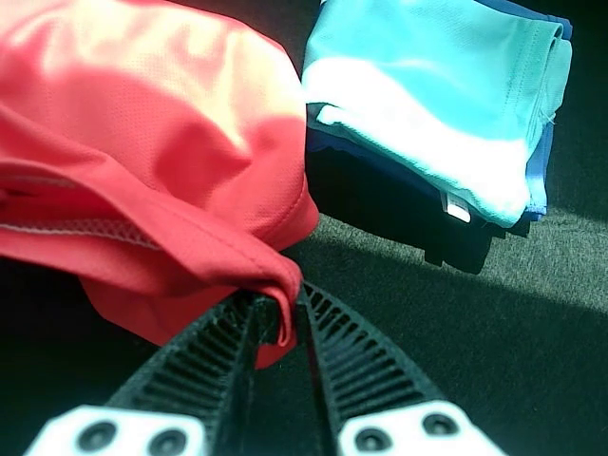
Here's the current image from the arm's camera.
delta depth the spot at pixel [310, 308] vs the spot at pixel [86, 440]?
0.047 m

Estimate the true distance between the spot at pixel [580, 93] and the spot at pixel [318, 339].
0.373 m

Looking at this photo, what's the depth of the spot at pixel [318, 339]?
0.104 m

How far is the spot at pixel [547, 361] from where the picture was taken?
0.297 m

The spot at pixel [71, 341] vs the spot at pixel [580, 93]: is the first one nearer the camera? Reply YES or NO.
YES

